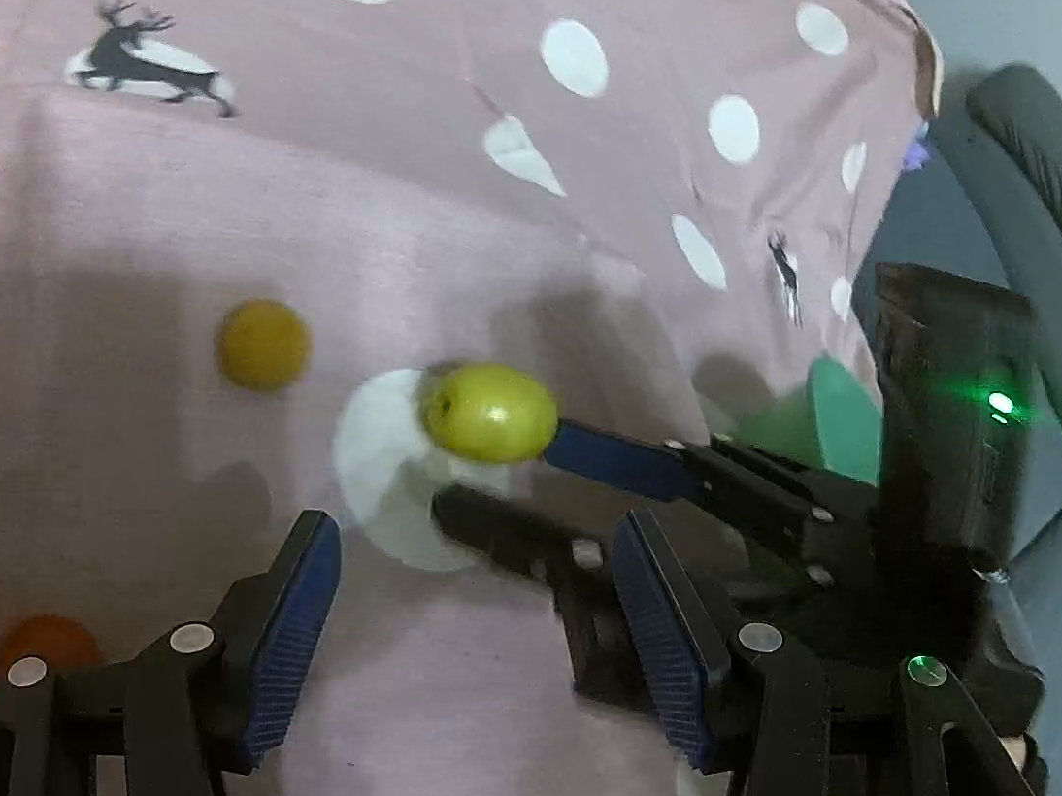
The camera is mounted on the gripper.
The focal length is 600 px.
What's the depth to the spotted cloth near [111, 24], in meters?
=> Roughly 0.188m from the viewpoint.
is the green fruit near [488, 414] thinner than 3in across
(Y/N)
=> Y
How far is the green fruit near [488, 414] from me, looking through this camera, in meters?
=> Depth: 0.188m.
